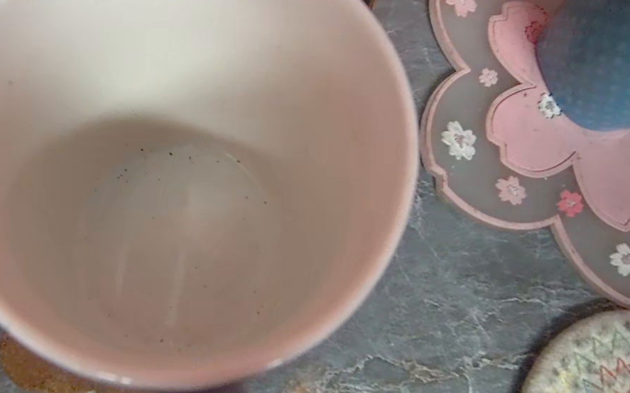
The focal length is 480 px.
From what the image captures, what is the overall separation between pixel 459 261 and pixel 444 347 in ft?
0.101

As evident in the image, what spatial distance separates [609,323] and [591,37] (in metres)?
0.096

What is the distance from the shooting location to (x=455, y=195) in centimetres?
20.2

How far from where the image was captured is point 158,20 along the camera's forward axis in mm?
104

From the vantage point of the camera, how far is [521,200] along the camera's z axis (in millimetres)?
209

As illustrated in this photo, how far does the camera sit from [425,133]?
20.5 cm

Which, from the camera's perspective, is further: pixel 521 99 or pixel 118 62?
pixel 521 99

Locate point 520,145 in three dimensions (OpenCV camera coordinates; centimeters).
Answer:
(7.9, -2.0, 21.6)

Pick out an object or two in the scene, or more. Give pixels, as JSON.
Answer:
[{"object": "lavender cup", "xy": [170, 146]}]

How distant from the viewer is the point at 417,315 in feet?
0.622

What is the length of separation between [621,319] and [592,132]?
0.071 metres

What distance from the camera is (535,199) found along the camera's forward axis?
0.212 m

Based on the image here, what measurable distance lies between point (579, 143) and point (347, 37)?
0.159 metres

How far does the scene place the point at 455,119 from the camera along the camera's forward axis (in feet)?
0.692

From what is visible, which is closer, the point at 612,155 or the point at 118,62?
the point at 118,62

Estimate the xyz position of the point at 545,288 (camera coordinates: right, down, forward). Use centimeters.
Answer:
(8.3, 3.2, 20.7)

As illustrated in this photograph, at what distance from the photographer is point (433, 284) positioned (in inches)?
7.65
